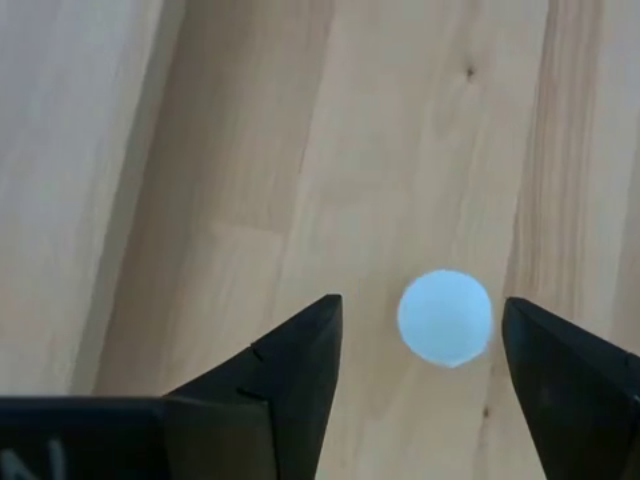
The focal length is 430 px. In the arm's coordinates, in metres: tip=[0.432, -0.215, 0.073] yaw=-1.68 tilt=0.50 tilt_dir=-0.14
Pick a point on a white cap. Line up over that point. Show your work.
White cap: at (444, 304)
Where the gripper would land: (420, 318)
Offset right in the image ≈ 0.007 m
Offset up in the image ≈ 0.004 m
Image right, in the arm's axes = (cos(yaw), sin(yaw)) = (cos(-1.68), sin(-1.68)) = (-0.109, -0.994)
Image up, in the arm's axes = (-sin(yaw), cos(yaw)) = (0.994, -0.109)
Move = offset right × image right + offset up × image up = 0.007 × (-0.109, -0.994) + 0.004 × (0.994, -0.109) = (0.003, -0.007) m
Target = tip + move = (0.432, -0.215) + (0.003, -0.007) = (0.435, -0.222) m
Length of the move = √(0.003² + (-0.007)²) = 0.008 m
Lined up already (within 0.02 m)? 0.008 < 0.02, so yes
